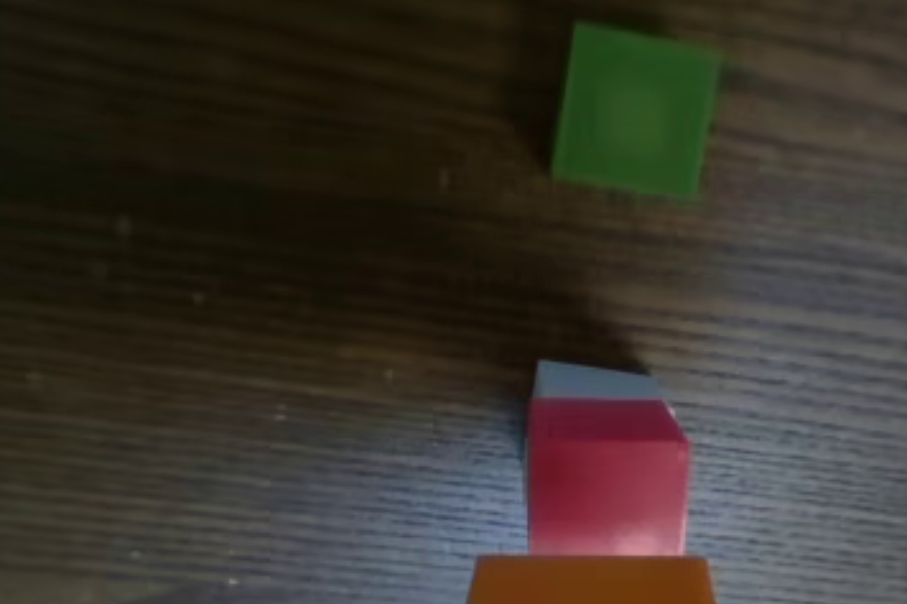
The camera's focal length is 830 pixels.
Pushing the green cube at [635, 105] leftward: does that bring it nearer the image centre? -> Yes.
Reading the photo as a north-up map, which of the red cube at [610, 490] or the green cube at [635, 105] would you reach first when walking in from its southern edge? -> The red cube.
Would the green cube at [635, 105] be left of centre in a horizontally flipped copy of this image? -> Yes.
